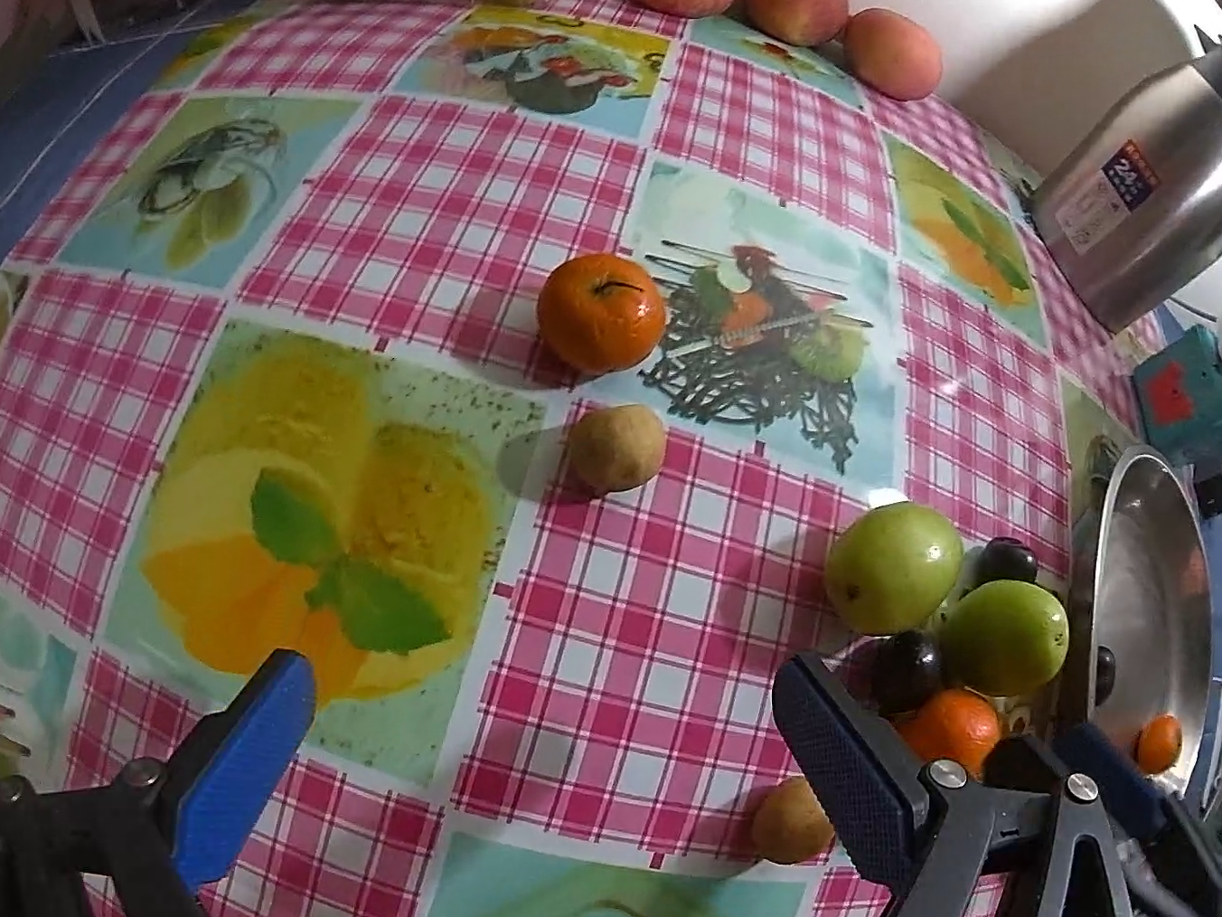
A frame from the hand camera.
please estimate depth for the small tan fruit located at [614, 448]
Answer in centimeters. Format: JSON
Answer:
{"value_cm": 14.1}
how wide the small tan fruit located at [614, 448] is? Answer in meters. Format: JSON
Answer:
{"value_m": 0.026}
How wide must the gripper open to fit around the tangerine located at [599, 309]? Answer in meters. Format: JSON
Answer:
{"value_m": 0.037}
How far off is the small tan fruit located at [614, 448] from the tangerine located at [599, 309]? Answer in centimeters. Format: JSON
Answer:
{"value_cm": 3.8}
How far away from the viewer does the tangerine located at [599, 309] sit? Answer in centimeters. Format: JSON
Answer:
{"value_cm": 14.4}
